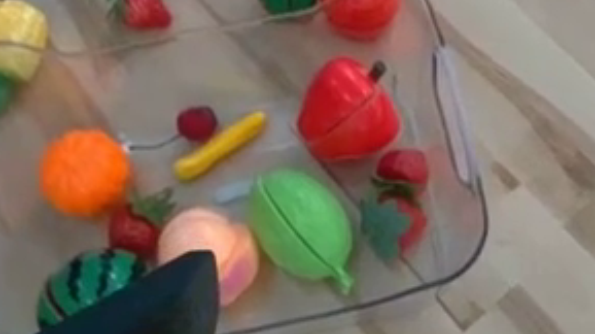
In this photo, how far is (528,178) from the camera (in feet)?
1.31

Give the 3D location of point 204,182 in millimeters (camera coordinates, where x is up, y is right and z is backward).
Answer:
(-10, -56, -433)

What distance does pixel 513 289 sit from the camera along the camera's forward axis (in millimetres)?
377

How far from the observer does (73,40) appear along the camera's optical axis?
48.9 centimetres

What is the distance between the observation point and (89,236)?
0.43 metres

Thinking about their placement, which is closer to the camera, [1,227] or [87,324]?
[87,324]

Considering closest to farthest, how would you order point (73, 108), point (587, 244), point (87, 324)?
point (87, 324) → point (587, 244) → point (73, 108)

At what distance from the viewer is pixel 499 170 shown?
0.41m

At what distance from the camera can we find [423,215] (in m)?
0.39

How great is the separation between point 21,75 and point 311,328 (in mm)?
253

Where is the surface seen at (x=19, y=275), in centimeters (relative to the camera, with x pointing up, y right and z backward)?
(-6.5, -16.5, -42.9)

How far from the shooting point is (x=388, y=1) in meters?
0.43

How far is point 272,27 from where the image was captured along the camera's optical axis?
469mm

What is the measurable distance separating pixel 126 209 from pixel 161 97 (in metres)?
0.09

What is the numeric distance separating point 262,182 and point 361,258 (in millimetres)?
74

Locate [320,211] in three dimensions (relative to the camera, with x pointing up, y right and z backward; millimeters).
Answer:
(-24, 13, -369)

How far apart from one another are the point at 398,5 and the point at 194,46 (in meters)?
0.14

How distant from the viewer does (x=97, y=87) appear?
472mm

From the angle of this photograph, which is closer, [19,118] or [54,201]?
[54,201]

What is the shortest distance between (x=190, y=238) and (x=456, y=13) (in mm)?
232

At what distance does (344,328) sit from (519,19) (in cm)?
23.7

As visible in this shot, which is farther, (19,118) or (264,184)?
(19,118)

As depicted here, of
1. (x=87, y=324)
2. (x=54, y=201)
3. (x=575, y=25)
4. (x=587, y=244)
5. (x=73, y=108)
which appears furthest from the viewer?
(x=73, y=108)
